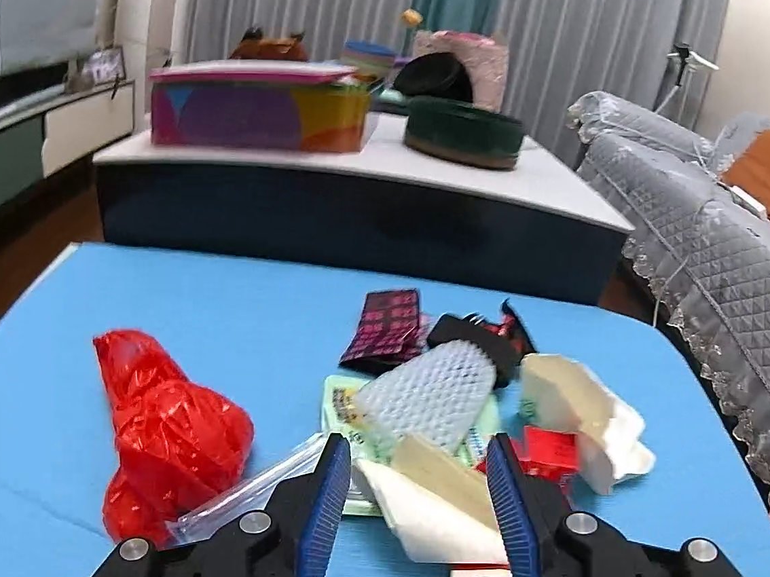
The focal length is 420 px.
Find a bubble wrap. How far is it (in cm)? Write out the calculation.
Pixel: (433, 398)
Edges: (410, 360), (455, 449)
Apparent size = sqrt((455 - 410)**2 + (449 - 360)**2) = 100 px
Actual size ~ 5.8 cm
Depth = focal length * actual size / apparent size = 420 * 5.8 / 100 = 24.4 cm
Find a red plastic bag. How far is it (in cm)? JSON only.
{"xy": [184, 440], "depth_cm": 15.8}
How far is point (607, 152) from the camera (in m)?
1.383
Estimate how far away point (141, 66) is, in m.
1.190
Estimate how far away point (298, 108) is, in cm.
34.2
